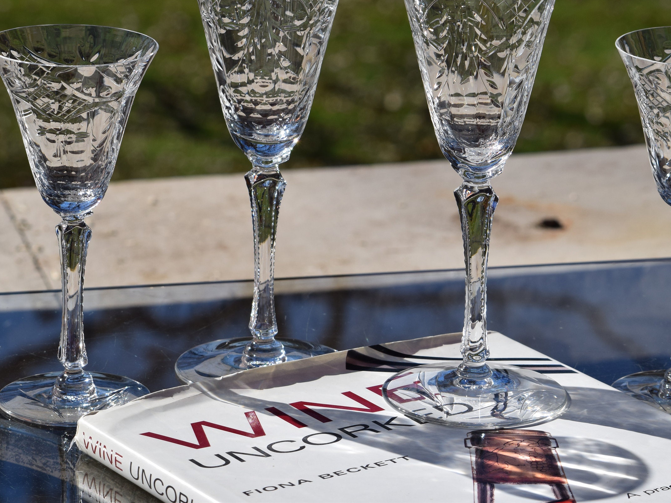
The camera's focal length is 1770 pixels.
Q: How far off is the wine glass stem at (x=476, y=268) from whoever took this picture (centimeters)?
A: 73.4cm
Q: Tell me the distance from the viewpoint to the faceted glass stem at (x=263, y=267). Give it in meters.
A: 0.797m
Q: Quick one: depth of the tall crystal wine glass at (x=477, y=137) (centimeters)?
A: 72.3cm
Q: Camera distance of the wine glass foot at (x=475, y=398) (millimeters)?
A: 737mm
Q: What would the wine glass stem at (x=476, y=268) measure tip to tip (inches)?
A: 3.1in
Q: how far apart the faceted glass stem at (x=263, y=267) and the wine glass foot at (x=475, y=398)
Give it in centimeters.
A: 12.2cm
